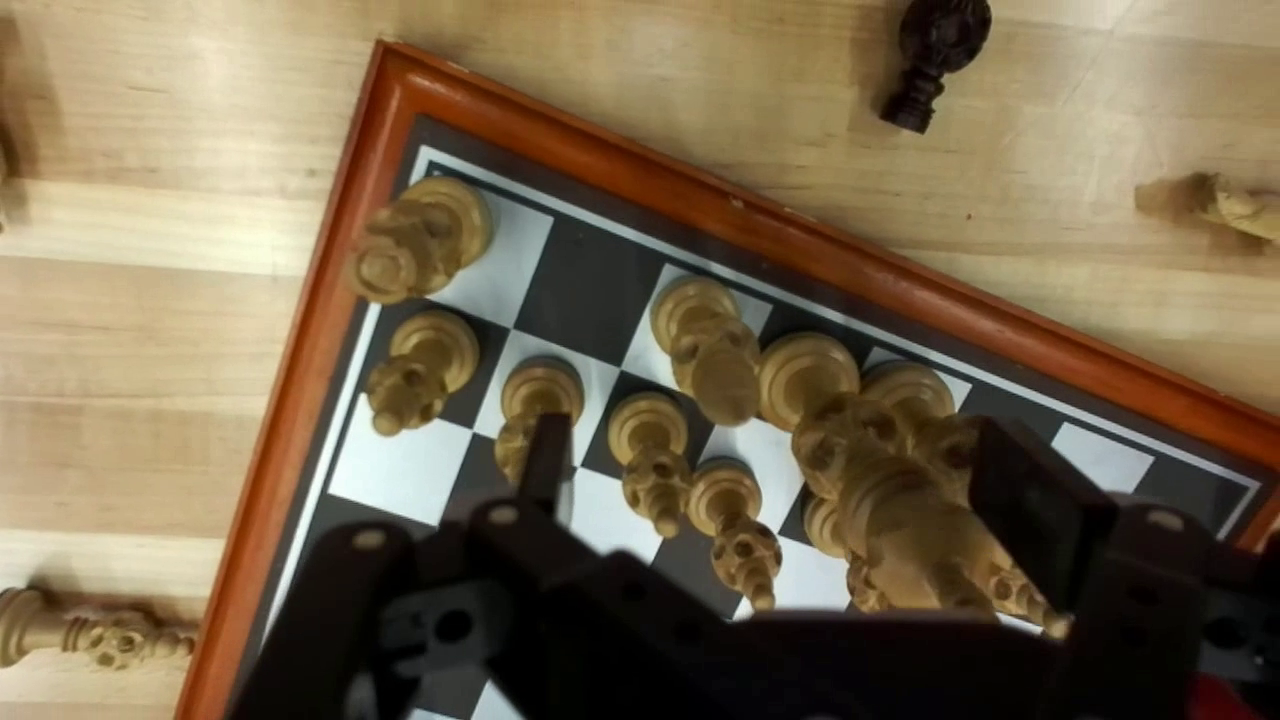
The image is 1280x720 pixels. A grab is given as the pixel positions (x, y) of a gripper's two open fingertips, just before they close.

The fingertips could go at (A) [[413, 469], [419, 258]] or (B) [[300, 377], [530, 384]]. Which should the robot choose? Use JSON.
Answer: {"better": "B", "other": "blocked"}

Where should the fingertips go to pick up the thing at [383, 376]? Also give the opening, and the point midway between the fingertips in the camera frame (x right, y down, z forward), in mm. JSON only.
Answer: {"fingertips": [[334, 315], [493, 444]], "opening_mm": 58, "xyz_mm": [-65, 6, 212]}

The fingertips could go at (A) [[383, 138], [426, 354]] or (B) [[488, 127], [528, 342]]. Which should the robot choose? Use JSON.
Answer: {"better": "A", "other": "slips"}

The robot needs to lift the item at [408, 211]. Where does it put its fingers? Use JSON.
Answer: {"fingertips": [[305, 209], [520, 278]]}

